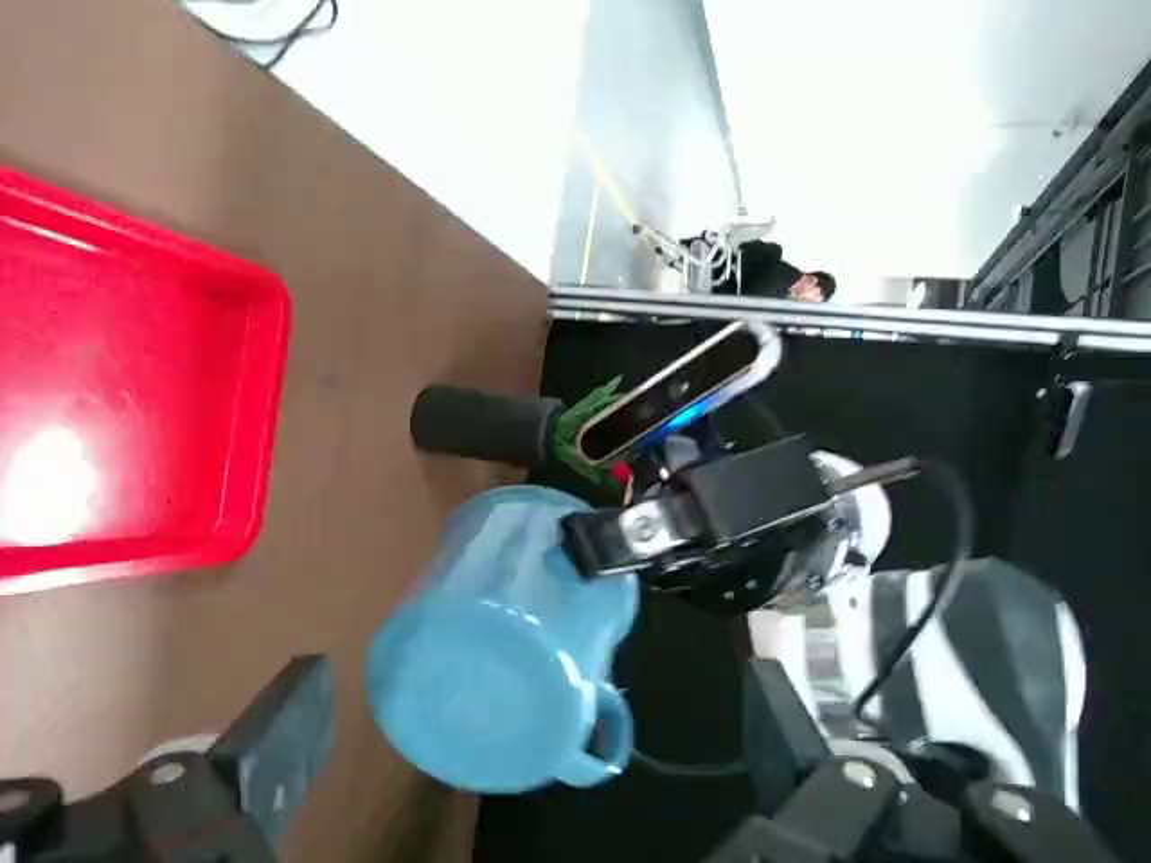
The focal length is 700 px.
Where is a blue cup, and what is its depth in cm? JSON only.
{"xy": [493, 696], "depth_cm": 27.6}
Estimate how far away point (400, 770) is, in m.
1.026
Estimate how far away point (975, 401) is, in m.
1.108
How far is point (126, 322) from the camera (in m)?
0.541
